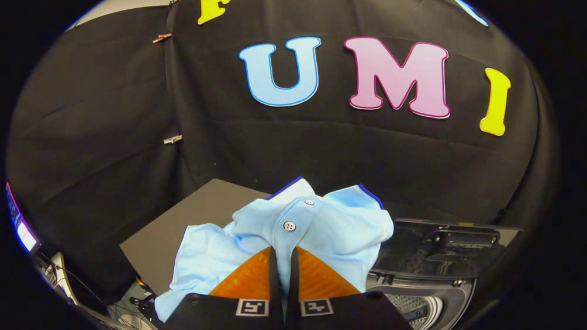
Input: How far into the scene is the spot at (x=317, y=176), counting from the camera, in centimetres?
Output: roughly 85.6 cm
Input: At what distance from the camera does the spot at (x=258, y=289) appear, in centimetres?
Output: roughly 7.9 cm
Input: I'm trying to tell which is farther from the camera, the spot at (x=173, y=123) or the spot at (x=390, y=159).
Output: the spot at (x=173, y=123)
